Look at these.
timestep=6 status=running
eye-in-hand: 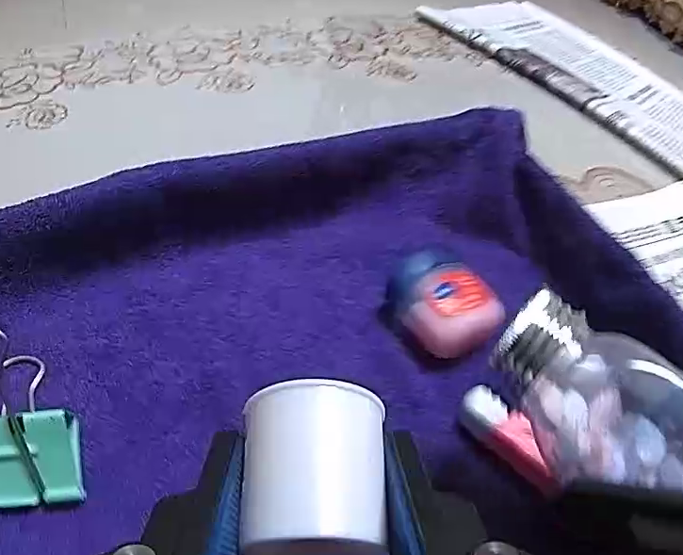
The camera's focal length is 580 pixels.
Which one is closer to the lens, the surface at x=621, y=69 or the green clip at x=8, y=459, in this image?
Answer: the green clip at x=8, y=459
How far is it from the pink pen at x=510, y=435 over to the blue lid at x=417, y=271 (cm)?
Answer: approximately 6.6 centimetres
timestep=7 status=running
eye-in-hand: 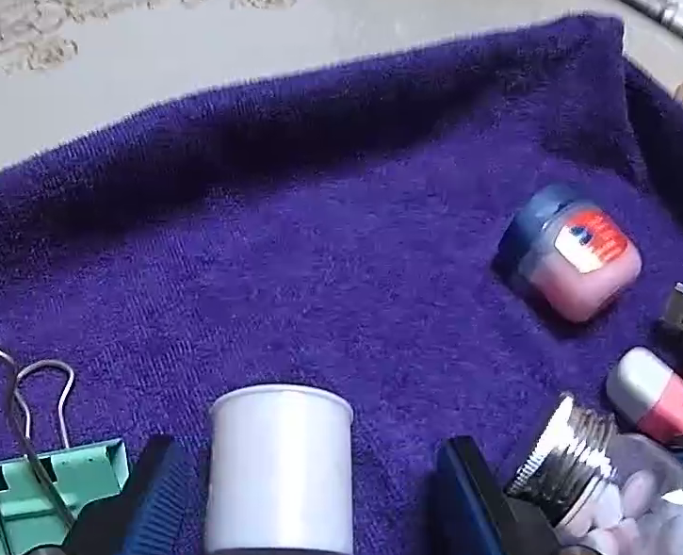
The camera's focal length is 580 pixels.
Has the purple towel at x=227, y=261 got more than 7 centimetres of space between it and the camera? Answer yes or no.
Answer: yes
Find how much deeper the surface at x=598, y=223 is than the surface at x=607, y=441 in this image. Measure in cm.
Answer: approximately 5.0 centimetres
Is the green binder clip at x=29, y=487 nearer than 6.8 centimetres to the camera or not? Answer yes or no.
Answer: no
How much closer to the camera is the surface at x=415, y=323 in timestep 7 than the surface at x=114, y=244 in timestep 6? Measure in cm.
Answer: 4.6 centimetres
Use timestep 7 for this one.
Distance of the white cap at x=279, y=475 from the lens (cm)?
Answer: approximately 9.8 centimetres
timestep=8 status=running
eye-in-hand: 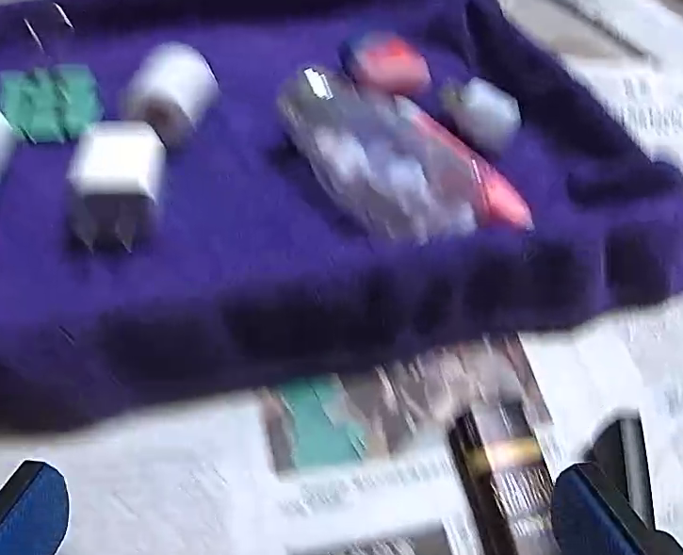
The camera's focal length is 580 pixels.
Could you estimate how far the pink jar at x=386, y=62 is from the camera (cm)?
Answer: approximately 24.8 centimetres
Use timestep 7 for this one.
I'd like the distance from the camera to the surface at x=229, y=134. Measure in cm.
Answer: approximately 15.5 centimetres
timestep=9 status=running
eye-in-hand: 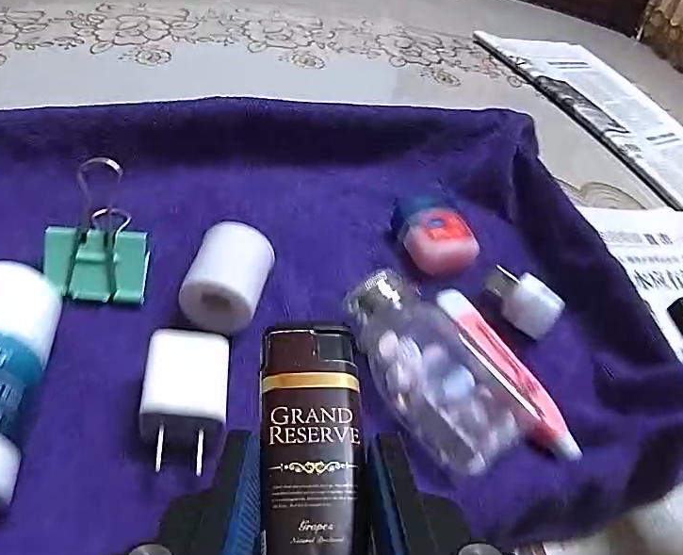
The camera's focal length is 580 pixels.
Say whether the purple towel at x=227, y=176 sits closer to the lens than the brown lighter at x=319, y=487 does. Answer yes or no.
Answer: no
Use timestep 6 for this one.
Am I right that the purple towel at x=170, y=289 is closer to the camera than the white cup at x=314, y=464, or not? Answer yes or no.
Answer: no
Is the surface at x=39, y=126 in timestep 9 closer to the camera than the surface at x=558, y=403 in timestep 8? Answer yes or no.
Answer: no
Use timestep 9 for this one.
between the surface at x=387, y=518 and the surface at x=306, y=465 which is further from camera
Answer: the surface at x=306, y=465
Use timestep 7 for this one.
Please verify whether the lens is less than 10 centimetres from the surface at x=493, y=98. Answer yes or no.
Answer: no
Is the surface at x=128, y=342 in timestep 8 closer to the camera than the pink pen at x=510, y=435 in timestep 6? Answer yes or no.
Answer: yes
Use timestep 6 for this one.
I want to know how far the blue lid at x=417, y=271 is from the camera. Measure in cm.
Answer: approximately 20.3 centimetres
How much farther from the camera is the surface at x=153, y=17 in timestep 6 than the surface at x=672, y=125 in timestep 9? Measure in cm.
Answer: 82.6 centimetres
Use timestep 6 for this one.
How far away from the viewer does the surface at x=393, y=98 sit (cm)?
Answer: approximately 34.2 centimetres
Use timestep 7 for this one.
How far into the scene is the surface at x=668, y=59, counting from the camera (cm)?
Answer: approximately 27.8 centimetres
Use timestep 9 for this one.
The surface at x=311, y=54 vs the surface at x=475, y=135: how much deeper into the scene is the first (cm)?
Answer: approximately 8.9 centimetres
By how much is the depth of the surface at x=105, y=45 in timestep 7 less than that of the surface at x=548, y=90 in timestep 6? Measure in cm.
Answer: 16.5 centimetres
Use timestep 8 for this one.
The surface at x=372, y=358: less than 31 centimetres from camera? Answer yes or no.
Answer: yes
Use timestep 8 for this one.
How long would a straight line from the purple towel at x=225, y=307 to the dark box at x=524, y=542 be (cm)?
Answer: approximately 9.5 centimetres
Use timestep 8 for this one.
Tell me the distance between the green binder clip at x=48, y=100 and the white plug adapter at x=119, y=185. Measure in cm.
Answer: approximately 7.9 centimetres
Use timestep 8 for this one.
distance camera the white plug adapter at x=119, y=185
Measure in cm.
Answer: approximately 16.4 centimetres
